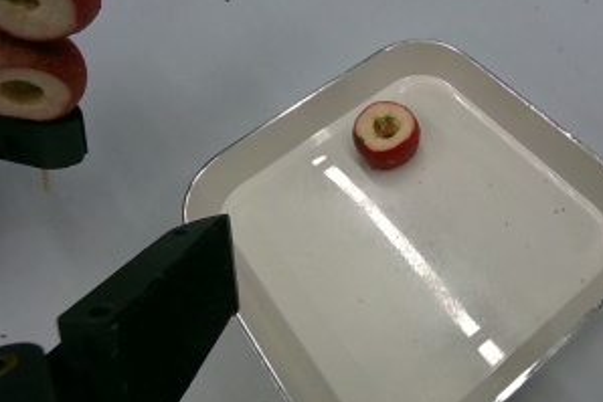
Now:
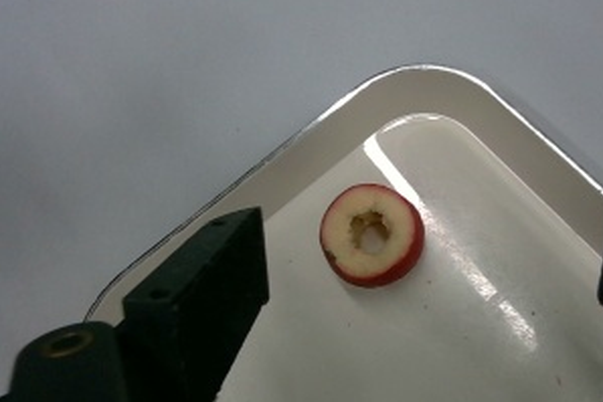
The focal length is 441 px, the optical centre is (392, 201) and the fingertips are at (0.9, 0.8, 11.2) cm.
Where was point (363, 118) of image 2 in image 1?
[381, 73]
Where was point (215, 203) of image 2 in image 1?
[282, 113]
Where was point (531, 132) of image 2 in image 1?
[497, 83]
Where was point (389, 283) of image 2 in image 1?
[395, 167]
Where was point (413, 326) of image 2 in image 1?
[411, 193]
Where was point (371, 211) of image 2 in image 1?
[387, 116]
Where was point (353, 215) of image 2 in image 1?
[375, 117]
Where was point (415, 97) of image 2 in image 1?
[415, 63]
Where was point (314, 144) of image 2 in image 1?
[350, 85]
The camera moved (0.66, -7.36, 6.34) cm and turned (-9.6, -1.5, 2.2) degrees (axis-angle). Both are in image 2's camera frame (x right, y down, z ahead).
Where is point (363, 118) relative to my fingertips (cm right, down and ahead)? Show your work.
Match in image 1: (381, 73)
Lens distortion: small
With the camera's turn undone = (381, 73) rotated by (9.6, 1.5, -2.2) degrees = (386, -12)
Disparity in y = -12 − 118 = -130 px
Pixels from centre = -12 − 201 = -213 px
Depth = (focal length × move down − pixels from centre × move ahead) / disparity = (441 × (-7.36) − (-213) × 6.34) / (-130) = (-3245.76 − (-1350.42)) / (-130) = -1895.34 / (-130) = 14.6 cm
Right of the camera = (x − centre x) × depth / focal length = (363 − 392) × 14.6 / 441 = -1.0 cm
Down from the camera = (y − centre y) × depth / focal length = (118 − 201) × 14.6 / 441 = -2.7 cm
From the fingertips = (right, down, depth) − fingertips = (-1.0, -2.7, 14.6) − (0.9, 0.8, 11.2) = (-1.9, -3.5, 3.4) cm
Between the fingers? no
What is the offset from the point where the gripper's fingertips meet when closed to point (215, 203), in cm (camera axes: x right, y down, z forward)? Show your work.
Match in image 1: (282, 113)
Lens distortion: small
With the camera's turn undone = (282, 113) rotated by (9.6, 1.5, -2.2) degrees = (284, 38)
Disparity in y = 38 − 203 = -165 px
Pixels from centre = 38 − 201 = -163 px
Depth = (focal length × move down − pixels from centre × move ahead) / disparity = (441 × (-7.36) − (-163) × 6.34) / (-165) = (-3245.76 − (-1033.42)) / (-165) = -2212.34 / (-165) = 13.4 cm
Right of the camera = (x − centre x) × depth / focal length = (215 − 392) × 13.4 / 441 = -5.4 cm
Down from the camera = (y − centre y) × depth / focal length = (203 − 201) × 13.4 / 441 = 0.1 cm
From the fingertips = (right, down, depth) − fingertips = (-5.4, 0.1, 13.4) − (0.9, 0.8, 11.2) = (-6.3, -0.7, 2.2) cm
Between the fingers? no
